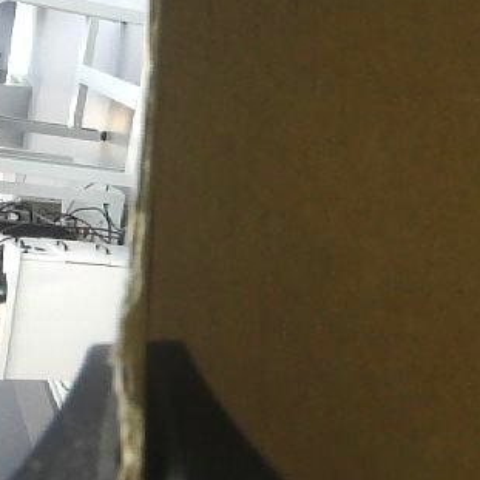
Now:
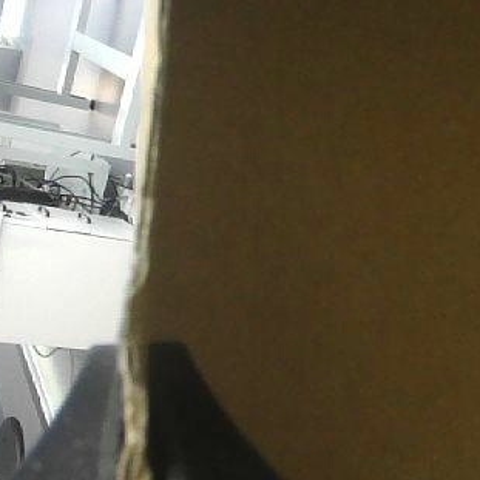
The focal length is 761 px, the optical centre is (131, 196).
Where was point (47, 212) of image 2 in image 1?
[65, 245]
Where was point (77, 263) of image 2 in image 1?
[99, 294]
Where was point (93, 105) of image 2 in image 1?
[104, 136]
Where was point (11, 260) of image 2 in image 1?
[32, 296]
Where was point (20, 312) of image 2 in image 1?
[45, 348]
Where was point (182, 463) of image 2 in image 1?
on the gripper
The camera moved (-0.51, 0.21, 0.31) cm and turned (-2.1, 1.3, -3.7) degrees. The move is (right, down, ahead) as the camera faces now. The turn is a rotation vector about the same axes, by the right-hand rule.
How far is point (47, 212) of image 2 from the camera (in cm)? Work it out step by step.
Same point in image 1: (65, 245)
Lens distortion: small
Without the rotation = (65, 245) rotated by (2.1, -1.3, 3.7) degrees = (46, 212)
Parallax in x = 46 - 47 = -1 px, too small to triangulate
Depth by eye ~ 265.1 cm
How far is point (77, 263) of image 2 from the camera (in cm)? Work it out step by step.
Same point in image 1: (99, 294)
Lens distortion: small
Without the rotation = (99, 294) rotated by (2.1, -1.3, 3.7) degrees = (77, 263)
Parallax in x = 77 - 77 = 0 px, too small to triangulate
Depth by eye ~ 252.2 cm
